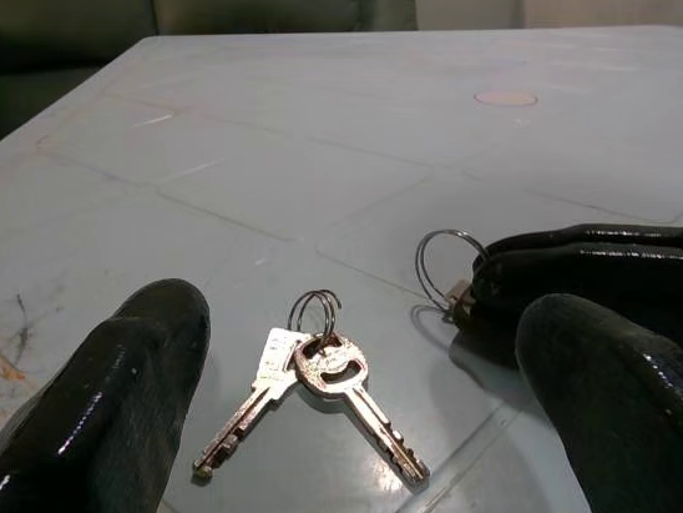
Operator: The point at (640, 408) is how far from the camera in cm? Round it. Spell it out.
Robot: Seven centimetres
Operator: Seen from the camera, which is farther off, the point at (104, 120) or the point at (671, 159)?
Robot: The point at (104, 120)
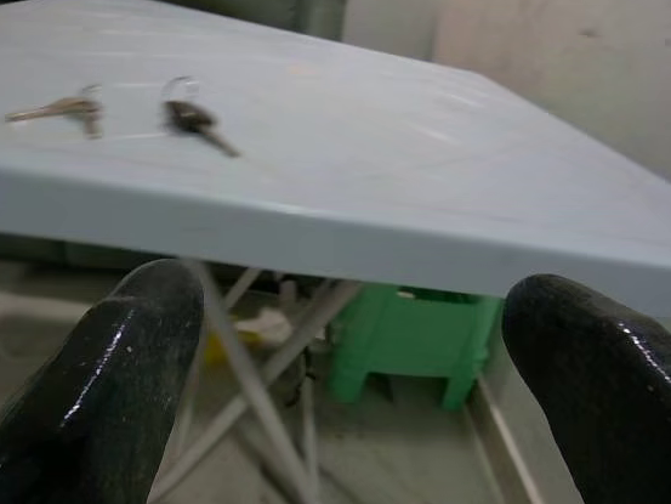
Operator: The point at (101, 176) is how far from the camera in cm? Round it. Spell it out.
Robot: Twenty-six centimetres
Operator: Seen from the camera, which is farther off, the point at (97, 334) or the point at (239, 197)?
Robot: The point at (239, 197)
